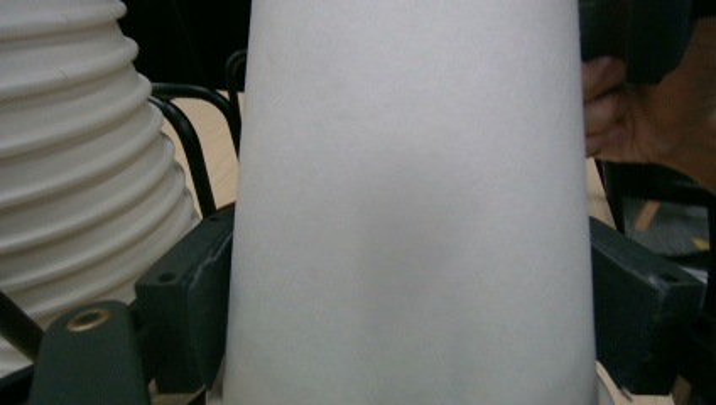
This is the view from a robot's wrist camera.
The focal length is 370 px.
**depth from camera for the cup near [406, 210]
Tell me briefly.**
I'd say 0.05 m.

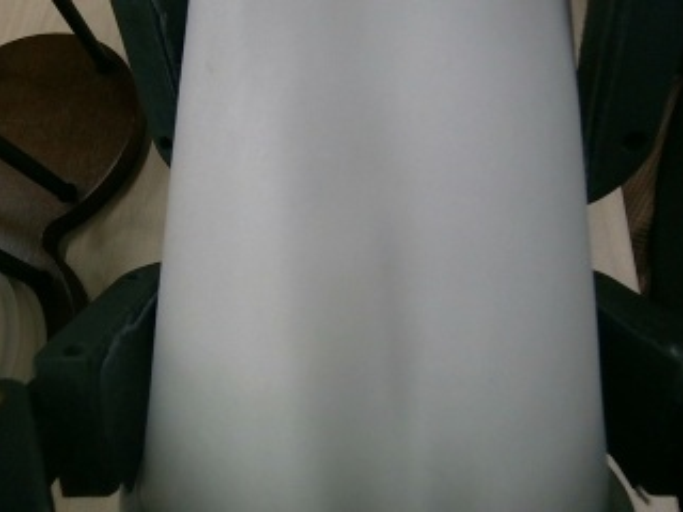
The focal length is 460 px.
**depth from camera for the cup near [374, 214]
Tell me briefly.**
I'd say 0.05 m.

